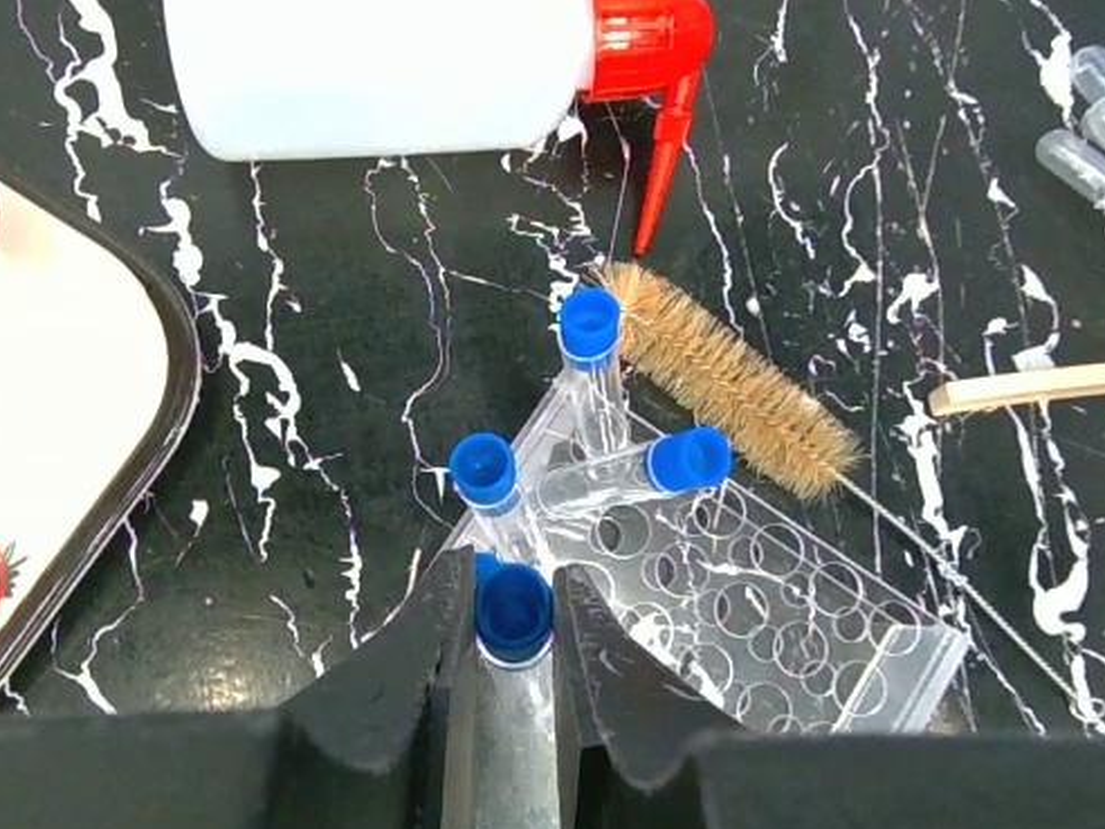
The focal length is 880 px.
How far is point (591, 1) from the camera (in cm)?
24.1
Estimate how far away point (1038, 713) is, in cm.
26.8
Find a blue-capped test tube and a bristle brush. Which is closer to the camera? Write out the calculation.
Blue-capped test tube: pixel (591, 311), depth ~ 18.9 cm
Bristle brush: pixel (677, 344), depth ~ 25.6 cm
Comparison: 18.9 < 25.6
Closer: blue-capped test tube
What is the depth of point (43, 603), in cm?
23.2
